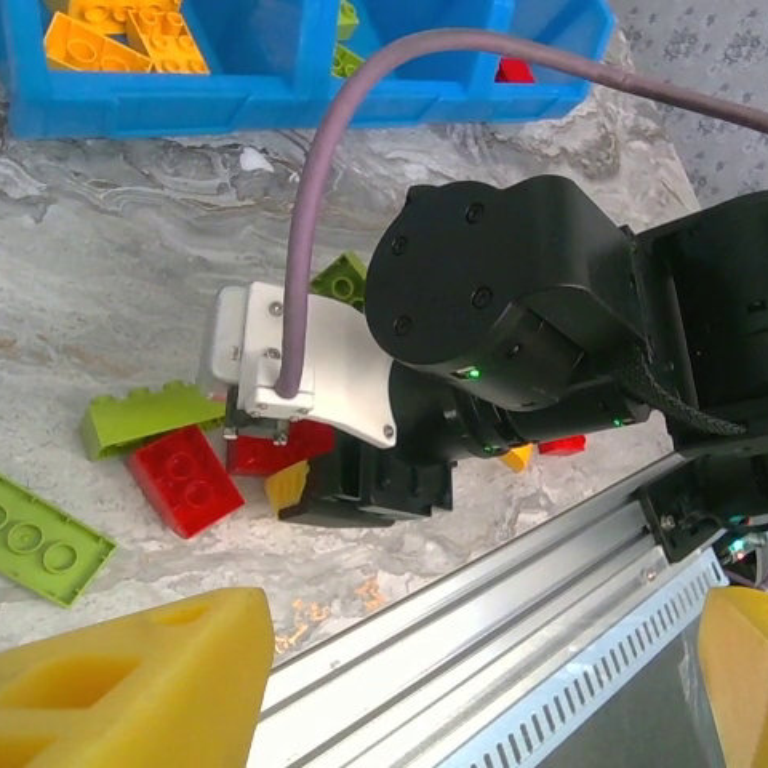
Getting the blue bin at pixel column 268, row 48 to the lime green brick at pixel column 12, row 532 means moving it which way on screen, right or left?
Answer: left
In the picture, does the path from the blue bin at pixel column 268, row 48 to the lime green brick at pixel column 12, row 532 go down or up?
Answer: down
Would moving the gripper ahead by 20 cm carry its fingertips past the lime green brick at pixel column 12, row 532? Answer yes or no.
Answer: yes
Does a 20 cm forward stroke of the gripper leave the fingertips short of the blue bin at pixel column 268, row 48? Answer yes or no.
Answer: yes
